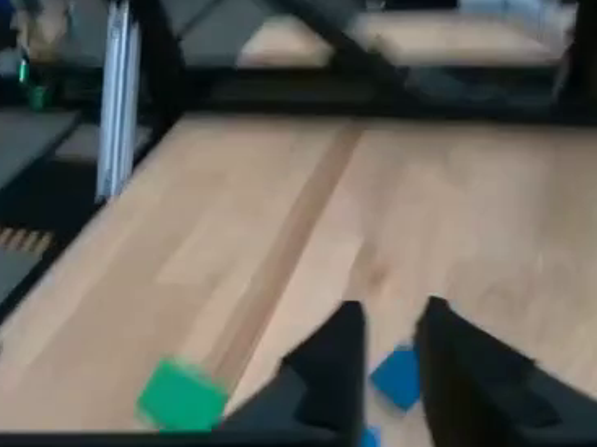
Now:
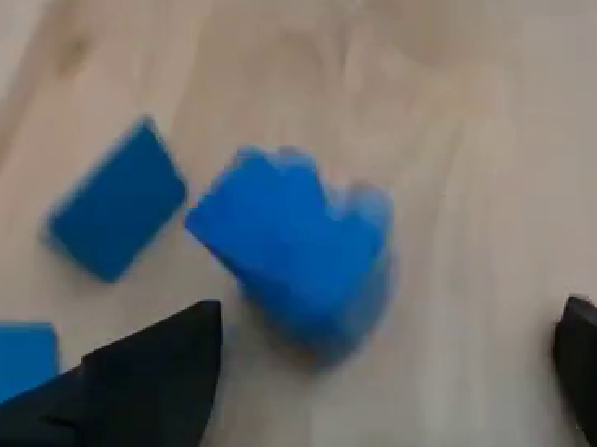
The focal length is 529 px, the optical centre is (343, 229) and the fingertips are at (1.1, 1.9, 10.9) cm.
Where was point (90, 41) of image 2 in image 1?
[385, 273]
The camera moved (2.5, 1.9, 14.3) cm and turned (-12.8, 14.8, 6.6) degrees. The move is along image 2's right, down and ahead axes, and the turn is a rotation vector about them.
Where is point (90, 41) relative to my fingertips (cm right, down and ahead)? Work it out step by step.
In image 1: (385, 273)
Lens distortion: small
With the camera's turn undone = (385, 273) rotated by (12.8, -14.8, -6.6) degrees = (245, 156)
Parallax in x = 245 - 90 = 155 px
Pixels from centre = 245 - 343 = -98 px
Depth = (focal length × move right - pixels from centre × move ahead) / parallax = (529 × 2.5 - (-98) × 14.3) / 155 = (1322.5 - (-1401.4)) / 155 = 2723.9 / 155 = 17.6 cm
Right of the camera ≈ -8.5 cm
Down from the camera ≈ -6.3 cm
From the fingertips = (right, down, depth) - fingertips = (-8.5, -6.3, 17.6) - (1.1, 1.9, 10.9) = (-9.6, -8.2, 6.7) cm
Is that point where the fingertips would close? no
